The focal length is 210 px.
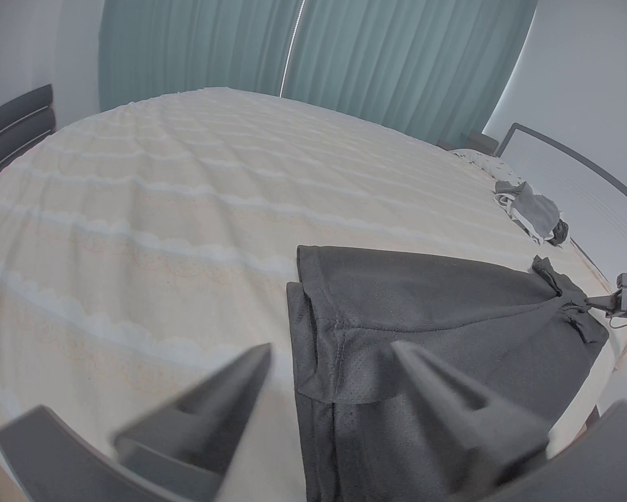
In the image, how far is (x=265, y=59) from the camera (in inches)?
41.51

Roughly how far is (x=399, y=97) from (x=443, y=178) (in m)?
1.171

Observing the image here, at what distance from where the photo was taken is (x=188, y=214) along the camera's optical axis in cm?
17.8

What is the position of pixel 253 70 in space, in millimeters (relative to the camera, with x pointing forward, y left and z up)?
(1102, 426, 1198)

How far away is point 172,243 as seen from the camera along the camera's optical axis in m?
0.151

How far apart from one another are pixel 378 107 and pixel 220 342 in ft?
5.542

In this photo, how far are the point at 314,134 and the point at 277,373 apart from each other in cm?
51.8

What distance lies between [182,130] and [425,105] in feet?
5.566

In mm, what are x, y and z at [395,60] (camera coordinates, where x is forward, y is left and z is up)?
(1051, -546, 1322)

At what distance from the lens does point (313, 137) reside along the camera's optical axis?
456 mm

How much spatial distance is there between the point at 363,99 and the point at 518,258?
1461 millimetres

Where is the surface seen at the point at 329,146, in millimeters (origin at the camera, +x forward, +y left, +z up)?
(430, -32, 230)

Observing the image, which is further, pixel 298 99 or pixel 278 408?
pixel 298 99

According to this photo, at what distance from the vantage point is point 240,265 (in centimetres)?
15.5

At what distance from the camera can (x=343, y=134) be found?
0.568 metres

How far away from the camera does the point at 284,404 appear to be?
0.317 ft

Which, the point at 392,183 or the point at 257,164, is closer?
the point at 257,164

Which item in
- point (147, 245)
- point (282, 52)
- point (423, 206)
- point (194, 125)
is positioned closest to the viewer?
point (147, 245)

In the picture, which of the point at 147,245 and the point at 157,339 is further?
the point at 147,245

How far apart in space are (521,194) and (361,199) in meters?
0.648

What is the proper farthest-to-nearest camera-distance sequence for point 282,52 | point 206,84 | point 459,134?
point 459,134 > point 206,84 > point 282,52

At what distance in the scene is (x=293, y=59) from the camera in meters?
1.065

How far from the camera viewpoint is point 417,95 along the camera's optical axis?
1200mm
